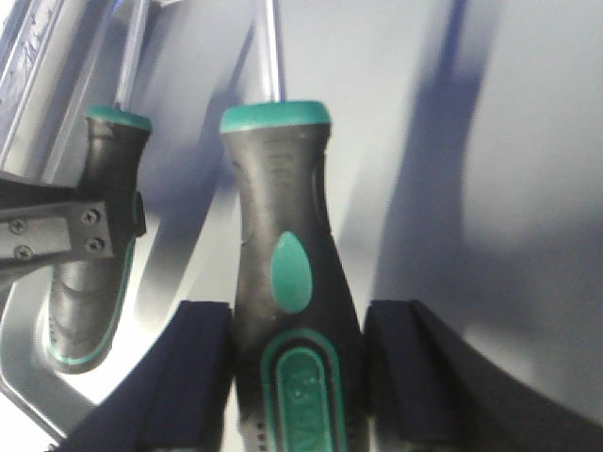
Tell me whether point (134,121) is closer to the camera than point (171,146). yes
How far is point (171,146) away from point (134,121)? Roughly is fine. 8 cm
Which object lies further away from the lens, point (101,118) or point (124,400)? point (101,118)
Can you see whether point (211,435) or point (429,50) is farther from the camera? point (429,50)
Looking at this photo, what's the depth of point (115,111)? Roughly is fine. 17 cm
